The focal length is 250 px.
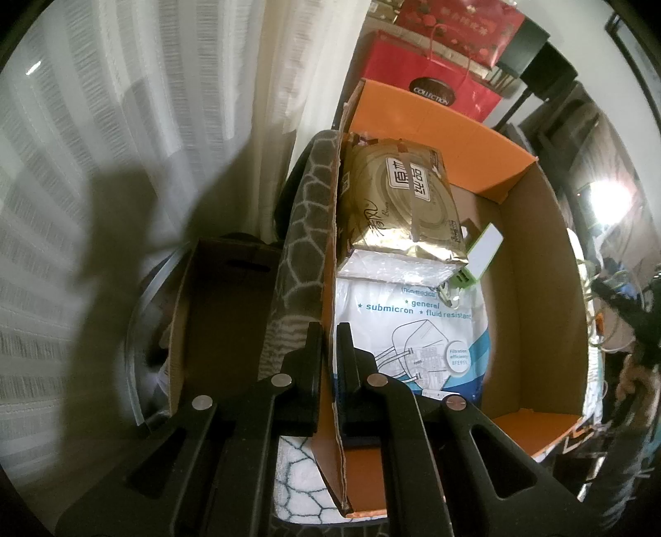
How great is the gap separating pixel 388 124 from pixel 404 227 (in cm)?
12.4

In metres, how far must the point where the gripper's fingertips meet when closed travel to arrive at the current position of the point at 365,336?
0.067

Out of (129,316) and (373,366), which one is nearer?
(373,366)

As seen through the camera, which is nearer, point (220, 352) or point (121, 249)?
point (121, 249)

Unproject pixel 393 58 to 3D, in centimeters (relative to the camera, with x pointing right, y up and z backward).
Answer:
(13.1, 42.1, -37.6)

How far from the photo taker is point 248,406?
0.217 feet

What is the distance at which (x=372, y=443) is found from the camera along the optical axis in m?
0.156

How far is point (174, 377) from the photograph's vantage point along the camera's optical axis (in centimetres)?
27.5

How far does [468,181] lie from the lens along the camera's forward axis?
0.269 m

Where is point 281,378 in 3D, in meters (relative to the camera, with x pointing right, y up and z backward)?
(-0.017, -0.039, -0.081)

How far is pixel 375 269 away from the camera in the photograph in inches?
7.42

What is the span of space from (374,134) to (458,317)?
19.3 centimetres

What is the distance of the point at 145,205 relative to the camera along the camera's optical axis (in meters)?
0.224

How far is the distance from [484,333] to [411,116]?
21.6cm

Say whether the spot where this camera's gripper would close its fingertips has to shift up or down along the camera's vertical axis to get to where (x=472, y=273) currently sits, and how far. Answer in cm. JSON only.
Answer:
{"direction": "up", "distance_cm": 2.8}

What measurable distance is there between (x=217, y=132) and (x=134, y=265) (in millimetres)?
195

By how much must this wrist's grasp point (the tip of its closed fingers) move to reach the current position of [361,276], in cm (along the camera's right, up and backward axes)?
(2.6, 2.7, -6.9)

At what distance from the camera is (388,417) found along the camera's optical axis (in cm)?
6.3

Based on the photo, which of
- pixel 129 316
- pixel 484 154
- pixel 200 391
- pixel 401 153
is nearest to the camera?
pixel 401 153

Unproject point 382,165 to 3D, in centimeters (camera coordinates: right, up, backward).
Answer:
(4.2, 8.0, -18.6)

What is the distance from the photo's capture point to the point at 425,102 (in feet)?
0.620

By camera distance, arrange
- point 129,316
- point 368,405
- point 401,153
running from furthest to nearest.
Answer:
point 129,316
point 401,153
point 368,405

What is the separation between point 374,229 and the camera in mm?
162

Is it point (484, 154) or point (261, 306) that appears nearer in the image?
point (484, 154)

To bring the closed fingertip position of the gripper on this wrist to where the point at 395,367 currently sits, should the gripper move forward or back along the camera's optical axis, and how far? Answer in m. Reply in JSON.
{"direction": "forward", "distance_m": 0.047}

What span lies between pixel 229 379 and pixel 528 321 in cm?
43.4

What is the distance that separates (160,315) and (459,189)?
18.86 inches
